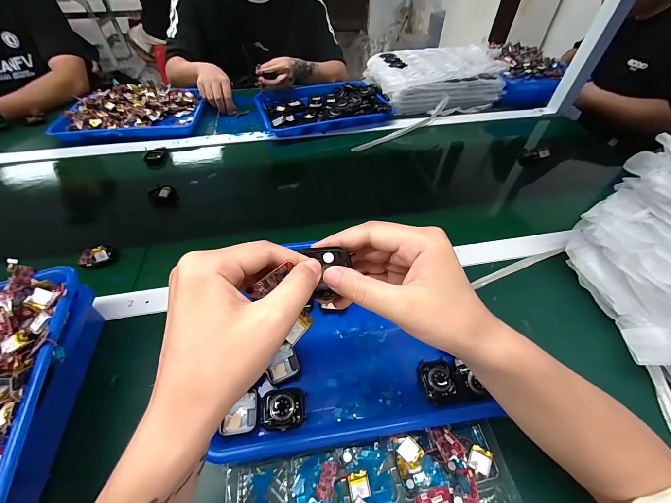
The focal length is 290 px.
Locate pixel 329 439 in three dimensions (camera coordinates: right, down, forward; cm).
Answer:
(-0.6, 18.8, 29.3)

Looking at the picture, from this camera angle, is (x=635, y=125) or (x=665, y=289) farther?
(x=635, y=125)

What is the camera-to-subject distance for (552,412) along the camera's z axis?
0.208 metres

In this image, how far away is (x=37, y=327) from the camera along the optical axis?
28.4cm

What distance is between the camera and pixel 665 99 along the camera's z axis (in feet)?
2.470

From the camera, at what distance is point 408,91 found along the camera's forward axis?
0.757 metres

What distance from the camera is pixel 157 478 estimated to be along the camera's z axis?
137 mm

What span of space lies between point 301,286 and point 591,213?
1.480 ft

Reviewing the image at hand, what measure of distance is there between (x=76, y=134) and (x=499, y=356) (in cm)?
97.3

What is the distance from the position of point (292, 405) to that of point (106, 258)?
37.8cm

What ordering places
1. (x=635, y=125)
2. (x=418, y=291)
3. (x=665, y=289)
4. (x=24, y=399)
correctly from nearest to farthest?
(x=418, y=291) < (x=24, y=399) < (x=665, y=289) < (x=635, y=125)

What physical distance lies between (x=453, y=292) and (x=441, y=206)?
198.9 cm

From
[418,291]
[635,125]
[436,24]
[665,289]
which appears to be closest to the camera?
[418,291]

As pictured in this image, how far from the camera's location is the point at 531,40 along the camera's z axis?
135.3 cm

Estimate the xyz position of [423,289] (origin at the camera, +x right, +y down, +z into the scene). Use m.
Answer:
(0.055, 0.023, 0.182)

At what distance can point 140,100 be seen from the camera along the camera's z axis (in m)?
0.760

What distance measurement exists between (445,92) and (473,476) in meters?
0.788

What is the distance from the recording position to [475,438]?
30.4cm

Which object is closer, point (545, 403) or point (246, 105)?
point (545, 403)

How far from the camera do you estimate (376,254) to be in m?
0.211

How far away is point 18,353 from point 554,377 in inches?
17.90

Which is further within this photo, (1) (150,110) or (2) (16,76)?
(2) (16,76)

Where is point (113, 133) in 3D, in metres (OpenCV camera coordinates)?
(-0.536, -0.285, 0.708)
